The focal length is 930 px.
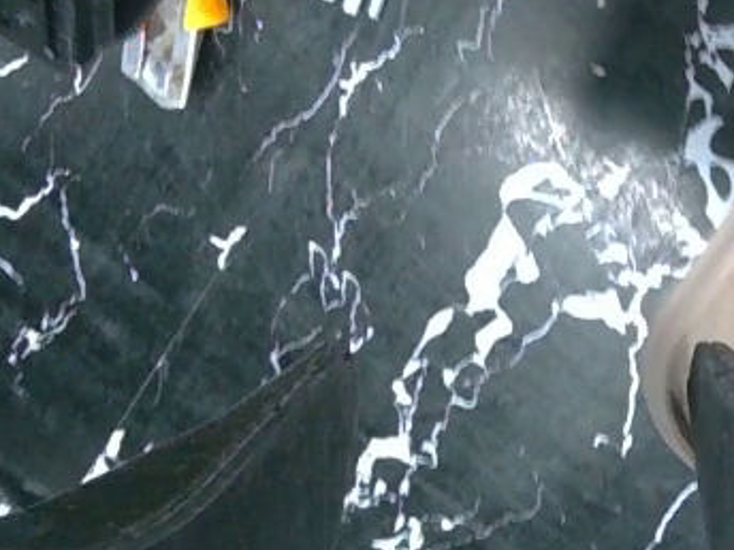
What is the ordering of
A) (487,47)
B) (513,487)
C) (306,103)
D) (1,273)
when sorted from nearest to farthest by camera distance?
(487,47) < (306,103) < (513,487) < (1,273)

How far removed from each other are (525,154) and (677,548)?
0.132 metres

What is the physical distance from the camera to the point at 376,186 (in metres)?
0.267

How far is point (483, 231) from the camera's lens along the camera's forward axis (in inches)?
10.23

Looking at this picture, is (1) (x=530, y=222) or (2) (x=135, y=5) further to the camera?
(1) (x=530, y=222)

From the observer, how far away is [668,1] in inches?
8.61

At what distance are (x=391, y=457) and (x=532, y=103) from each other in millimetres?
124

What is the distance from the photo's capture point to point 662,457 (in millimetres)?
266

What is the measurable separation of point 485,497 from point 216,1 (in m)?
0.168

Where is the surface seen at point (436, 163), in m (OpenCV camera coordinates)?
(0.020, -0.031, 0.257)

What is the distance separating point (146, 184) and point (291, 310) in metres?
0.058

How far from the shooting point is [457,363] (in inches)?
10.99

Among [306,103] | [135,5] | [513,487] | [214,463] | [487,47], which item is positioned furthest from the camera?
[513,487]

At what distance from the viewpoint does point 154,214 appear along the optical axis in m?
0.298

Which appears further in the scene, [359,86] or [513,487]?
[513,487]

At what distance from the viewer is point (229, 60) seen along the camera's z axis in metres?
0.269

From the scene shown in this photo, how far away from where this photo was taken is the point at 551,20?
231 millimetres

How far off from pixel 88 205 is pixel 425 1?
128 millimetres

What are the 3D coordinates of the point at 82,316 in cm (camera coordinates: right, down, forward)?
(-9.1, 1.3, 32.2)

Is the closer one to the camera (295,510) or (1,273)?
(295,510)

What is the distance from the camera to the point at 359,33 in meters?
0.252

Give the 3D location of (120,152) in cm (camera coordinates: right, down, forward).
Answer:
(-7.2, -3.7, 29.4)

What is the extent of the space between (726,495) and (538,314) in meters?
0.151
